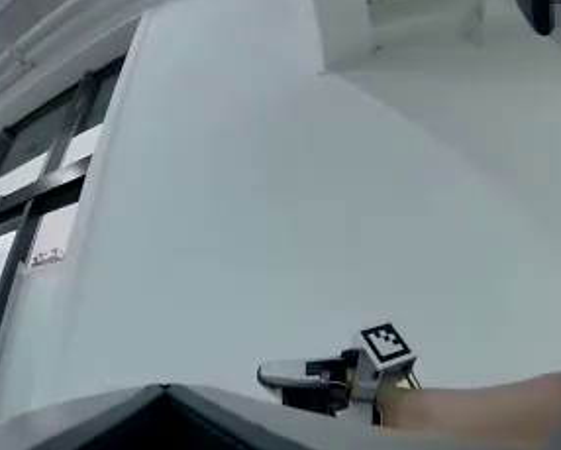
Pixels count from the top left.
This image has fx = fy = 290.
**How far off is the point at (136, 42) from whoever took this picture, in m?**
2.038 m

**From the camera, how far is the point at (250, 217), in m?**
0.925 m

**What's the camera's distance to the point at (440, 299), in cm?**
70.5 cm

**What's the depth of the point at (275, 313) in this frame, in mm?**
757 mm

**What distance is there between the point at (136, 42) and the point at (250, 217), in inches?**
83.9 in

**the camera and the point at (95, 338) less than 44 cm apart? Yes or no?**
no

